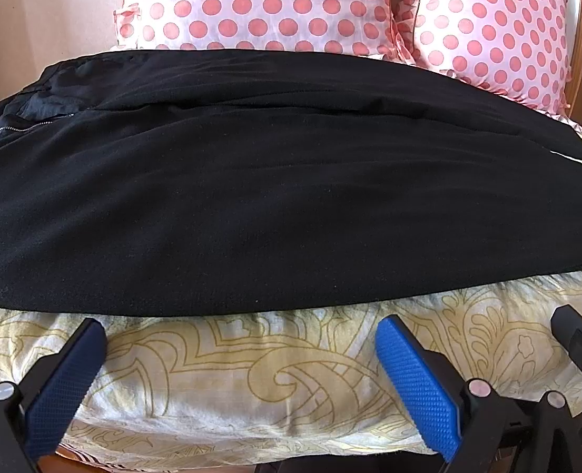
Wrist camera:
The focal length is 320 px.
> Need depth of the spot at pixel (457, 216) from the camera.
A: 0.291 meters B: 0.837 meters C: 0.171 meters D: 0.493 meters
C
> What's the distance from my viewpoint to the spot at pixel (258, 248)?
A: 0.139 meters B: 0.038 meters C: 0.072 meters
A
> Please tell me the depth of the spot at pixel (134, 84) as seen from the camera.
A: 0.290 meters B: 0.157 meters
A
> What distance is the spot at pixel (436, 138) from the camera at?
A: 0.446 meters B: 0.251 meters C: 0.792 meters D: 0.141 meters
B
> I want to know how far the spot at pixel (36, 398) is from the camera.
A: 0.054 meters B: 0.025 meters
A
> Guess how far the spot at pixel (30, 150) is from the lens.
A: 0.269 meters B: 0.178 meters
B
